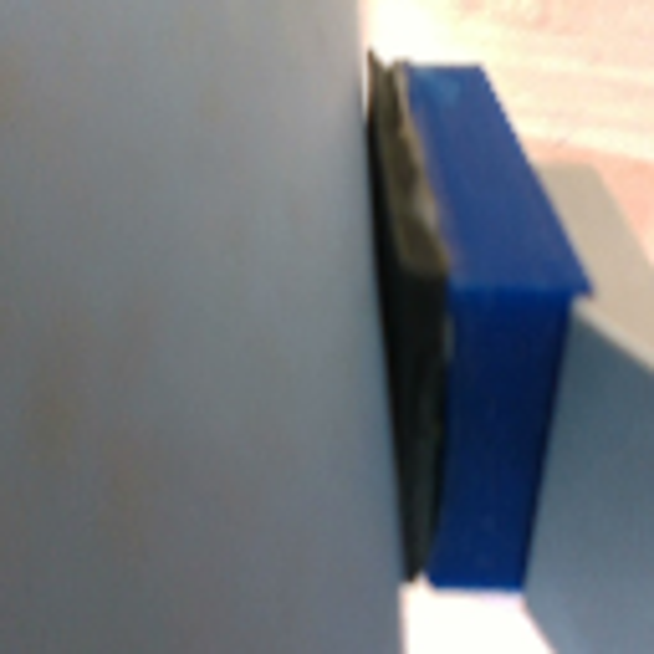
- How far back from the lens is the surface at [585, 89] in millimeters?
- From where the picture was taken, the surface at [585, 89] is about 271 mm away.
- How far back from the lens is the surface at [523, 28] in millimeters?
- From where the picture was taken, the surface at [523, 28] is about 264 mm away.
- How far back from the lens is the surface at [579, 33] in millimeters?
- From where the picture was taken, the surface at [579, 33] is about 262 mm away.
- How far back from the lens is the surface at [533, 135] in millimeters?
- From where the picture was taken, the surface at [533, 135] is about 280 mm away.
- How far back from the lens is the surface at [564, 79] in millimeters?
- From where the picture was taken, the surface at [564, 79] is about 269 mm away.
